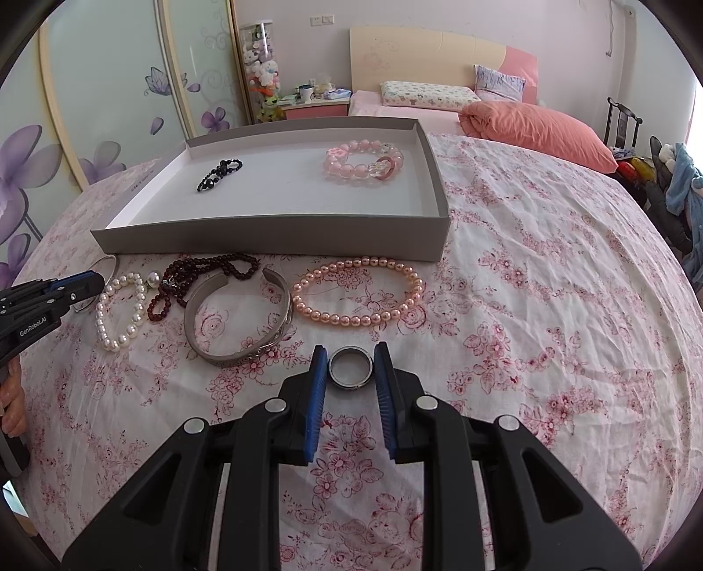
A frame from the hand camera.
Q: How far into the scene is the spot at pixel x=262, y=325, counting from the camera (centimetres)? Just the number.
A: 14.3
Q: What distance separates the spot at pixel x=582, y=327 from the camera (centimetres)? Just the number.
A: 12.6
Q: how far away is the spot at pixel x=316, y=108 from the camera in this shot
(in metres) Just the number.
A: 1.557
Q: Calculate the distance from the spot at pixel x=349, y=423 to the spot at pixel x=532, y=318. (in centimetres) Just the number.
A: 11.9
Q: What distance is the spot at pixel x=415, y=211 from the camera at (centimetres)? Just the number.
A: 19.8
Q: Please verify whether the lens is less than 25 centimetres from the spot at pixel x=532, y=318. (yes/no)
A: yes
